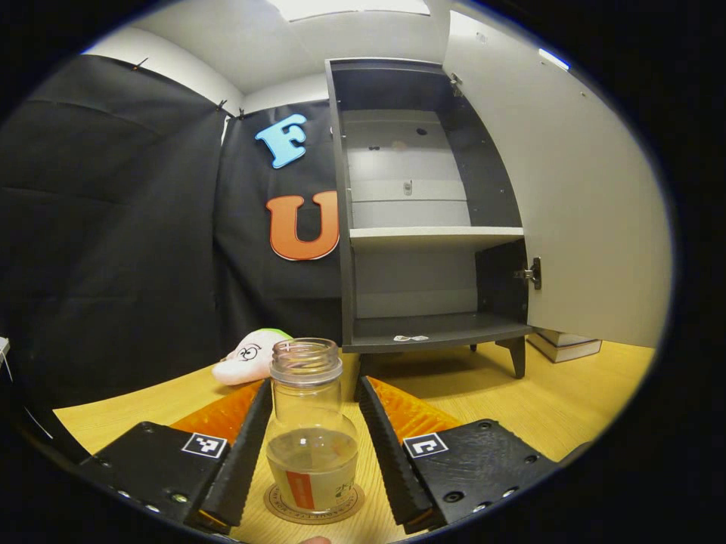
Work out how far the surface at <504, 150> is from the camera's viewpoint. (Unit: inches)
14.3
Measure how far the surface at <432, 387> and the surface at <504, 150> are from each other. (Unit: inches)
21.7
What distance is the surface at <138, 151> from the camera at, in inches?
17.9
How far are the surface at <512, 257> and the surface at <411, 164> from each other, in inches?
16.5
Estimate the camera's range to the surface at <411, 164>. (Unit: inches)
25.3
